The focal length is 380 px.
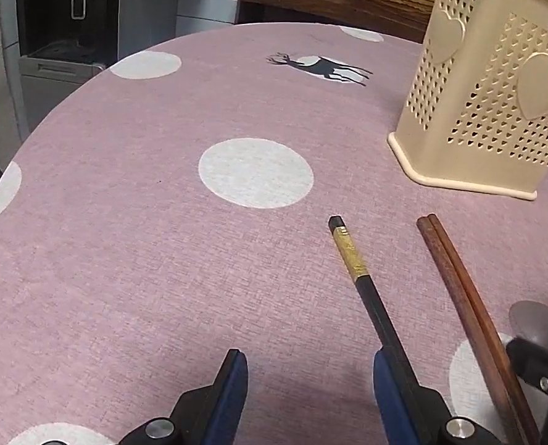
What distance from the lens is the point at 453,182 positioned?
0.247m

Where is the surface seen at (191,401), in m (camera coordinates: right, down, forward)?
(-0.022, 0.045, 0.088)

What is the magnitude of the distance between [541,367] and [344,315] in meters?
0.094

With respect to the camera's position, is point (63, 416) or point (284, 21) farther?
point (284, 21)

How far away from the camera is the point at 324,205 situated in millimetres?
216

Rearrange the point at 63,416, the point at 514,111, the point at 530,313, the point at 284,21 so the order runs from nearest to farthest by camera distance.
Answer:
the point at 63,416 → the point at 530,313 → the point at 514,111 → the point at 284,21

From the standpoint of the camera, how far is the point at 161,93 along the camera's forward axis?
0.290 meters

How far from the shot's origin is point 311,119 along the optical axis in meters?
0.286

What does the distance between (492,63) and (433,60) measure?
0.142ft

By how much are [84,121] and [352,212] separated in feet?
0.667

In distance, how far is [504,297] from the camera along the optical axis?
0.184m

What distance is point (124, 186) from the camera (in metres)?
0.206

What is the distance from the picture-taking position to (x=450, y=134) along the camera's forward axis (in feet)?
0.721

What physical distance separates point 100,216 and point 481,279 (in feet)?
0.700

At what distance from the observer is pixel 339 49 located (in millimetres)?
433

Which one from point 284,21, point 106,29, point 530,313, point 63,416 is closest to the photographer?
point 63,416

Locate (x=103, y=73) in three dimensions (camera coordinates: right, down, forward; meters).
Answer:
(-0.161, -0.141, 0.311)

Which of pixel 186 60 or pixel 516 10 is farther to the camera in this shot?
pixel 186 60

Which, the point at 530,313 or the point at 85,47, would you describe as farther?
the point at 85,47

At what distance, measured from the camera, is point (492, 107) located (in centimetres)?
20.3

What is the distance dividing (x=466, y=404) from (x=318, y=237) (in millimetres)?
111

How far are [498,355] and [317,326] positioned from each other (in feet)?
0.297

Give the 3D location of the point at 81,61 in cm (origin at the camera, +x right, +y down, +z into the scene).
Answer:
(-43.1, -36.3, 70.8)
